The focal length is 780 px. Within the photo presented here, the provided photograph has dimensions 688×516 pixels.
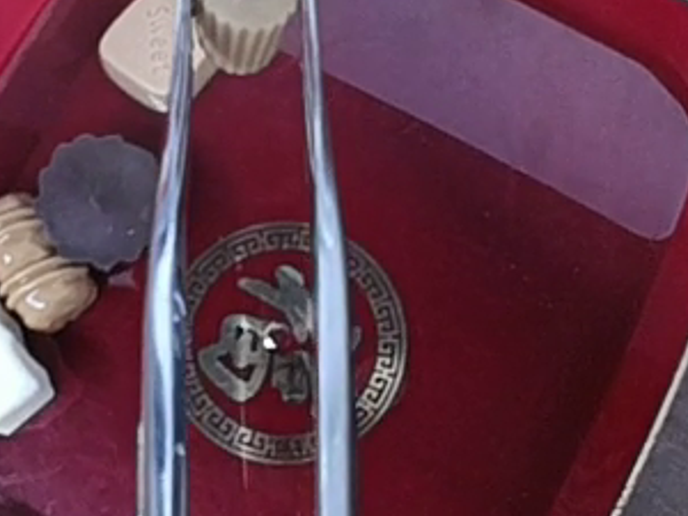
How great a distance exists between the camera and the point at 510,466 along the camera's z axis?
17.4 cm

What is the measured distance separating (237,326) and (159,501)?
0.10 meters

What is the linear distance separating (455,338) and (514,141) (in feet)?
0.17

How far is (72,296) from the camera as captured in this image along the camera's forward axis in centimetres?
16.3

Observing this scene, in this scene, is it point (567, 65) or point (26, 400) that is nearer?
point (26, 400)

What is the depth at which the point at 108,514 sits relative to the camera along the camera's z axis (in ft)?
0.55

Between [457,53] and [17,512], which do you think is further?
[457,53]

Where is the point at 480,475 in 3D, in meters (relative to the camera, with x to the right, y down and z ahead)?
(0.032, 0.050, 0.173)

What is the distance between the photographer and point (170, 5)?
177 mm

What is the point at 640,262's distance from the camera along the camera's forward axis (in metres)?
0.18

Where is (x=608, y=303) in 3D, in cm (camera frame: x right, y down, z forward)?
(6.4, 1.1, 18.2)

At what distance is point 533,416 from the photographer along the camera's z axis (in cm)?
17.6

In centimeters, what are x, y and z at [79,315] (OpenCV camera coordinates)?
(-6.1, 1.3, 17.4)

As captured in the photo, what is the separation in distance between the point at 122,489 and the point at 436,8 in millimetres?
141

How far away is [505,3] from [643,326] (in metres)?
0.09

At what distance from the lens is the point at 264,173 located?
183 millimetres

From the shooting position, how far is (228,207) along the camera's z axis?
18.1 centimetres

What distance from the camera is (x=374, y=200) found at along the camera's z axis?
0.600 ft

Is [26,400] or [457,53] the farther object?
[457,53]

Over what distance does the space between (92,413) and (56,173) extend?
56mm

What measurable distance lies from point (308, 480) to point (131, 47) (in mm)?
109
